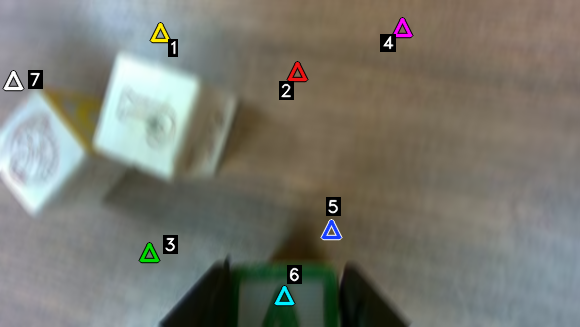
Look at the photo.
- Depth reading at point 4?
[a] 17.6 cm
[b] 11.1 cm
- [b]
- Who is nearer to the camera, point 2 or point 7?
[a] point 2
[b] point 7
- [a]
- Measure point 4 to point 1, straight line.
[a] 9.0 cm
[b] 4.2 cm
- [a]
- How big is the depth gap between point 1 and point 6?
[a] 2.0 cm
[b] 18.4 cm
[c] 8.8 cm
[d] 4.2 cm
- [d]
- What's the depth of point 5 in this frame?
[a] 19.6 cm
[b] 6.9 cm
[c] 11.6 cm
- [c]
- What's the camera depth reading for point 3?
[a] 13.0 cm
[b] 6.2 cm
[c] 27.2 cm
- [a]
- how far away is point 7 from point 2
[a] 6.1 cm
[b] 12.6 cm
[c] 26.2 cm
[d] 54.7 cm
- [b]
